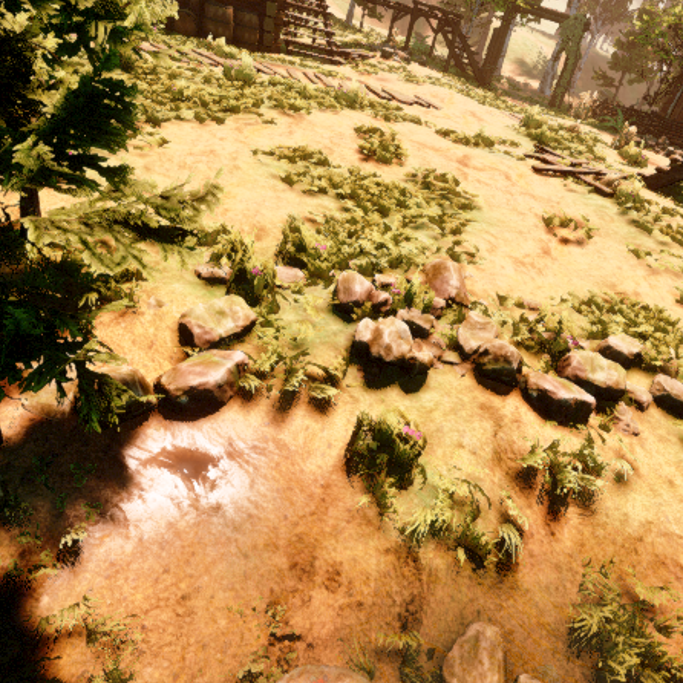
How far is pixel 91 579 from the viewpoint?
2.73 metres

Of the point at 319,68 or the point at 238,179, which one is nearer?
the point at 238,179

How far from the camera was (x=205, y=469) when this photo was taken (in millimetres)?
3348

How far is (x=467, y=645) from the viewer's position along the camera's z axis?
2979 millimetres

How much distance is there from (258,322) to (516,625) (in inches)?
114

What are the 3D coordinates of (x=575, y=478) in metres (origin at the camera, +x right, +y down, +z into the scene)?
(1.75, 1.02, 3.53)

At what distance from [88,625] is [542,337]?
396 cm

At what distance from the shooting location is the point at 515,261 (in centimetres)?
586

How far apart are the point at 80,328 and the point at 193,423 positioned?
1.44 meters

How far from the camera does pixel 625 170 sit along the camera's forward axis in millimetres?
9402

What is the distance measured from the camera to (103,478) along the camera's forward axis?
3021 mm

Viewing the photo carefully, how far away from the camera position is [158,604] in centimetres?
276

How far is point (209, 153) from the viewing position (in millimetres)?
6431

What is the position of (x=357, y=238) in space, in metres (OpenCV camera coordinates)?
(0.20, -1.14, 5.40)

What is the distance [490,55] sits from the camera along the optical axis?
2170 cm

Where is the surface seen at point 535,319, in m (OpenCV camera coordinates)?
(1.88, -0.22, 4.59)

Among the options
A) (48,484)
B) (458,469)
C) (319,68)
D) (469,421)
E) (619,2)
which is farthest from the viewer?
(619,2)

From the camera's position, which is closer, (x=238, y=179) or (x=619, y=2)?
(x=238, y=179)

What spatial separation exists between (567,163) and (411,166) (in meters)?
3.30

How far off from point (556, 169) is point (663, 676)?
293 inches

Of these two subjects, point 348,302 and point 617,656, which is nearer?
point 617,656

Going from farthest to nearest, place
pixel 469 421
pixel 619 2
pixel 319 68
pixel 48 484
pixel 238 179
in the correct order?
pixel 619 2 > pixel 319 68 > pixel 238 179 > pixel 469 421 > pixel 48 484

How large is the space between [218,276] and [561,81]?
2421 cm
